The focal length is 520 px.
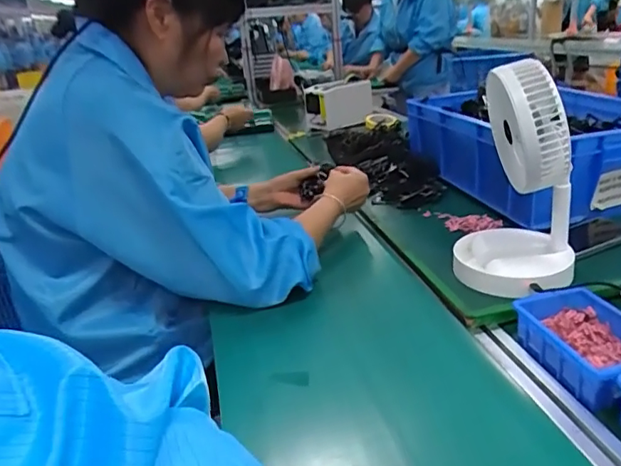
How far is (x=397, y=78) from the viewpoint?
2.325m

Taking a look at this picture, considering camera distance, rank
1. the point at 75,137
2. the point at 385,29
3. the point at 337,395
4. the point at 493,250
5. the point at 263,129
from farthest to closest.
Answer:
the point at 385,29 → the point at 263,129 → the point at 337,395 → the point at 493,250 → the point at 75,137

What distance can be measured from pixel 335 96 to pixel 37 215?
112.7 cm

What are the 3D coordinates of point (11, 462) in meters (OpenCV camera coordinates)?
(-0.125, 0.096, 0.227)

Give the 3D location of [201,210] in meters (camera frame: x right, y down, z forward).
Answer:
(-0.134, -0.028, 0.655)

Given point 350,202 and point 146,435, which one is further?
point 350,202

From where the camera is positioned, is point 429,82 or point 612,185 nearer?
point 612,185

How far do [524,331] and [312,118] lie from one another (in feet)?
3.951

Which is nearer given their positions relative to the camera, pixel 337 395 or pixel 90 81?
pixel 90 81

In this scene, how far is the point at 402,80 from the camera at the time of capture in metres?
2.323

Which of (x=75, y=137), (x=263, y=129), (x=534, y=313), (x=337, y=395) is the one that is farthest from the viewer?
(x=263, y=129)

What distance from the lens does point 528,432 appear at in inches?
33.50

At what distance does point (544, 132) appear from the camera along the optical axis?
561 millimetres

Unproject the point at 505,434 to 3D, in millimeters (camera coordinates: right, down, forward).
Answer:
(329, 339, 865)

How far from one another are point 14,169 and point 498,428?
819mm

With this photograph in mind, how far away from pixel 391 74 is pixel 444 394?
173.5 cm

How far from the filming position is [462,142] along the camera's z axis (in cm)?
93.3

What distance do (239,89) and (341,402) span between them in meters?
1.802

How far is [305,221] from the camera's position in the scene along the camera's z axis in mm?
858

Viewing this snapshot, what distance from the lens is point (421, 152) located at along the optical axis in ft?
3.746

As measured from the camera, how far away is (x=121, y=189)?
0.662 meters

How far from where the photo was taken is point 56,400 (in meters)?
0.240

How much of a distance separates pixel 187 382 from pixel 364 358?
56.2 centimetres
